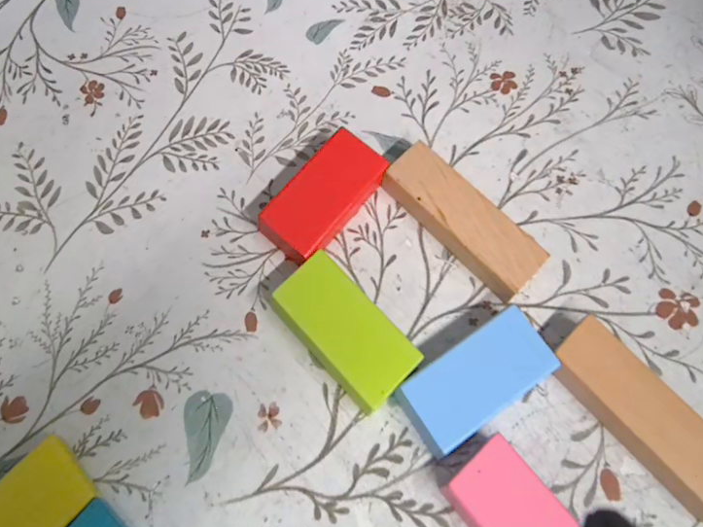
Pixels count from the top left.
The range from the camera to the red block located at (317,202) is 12 in.
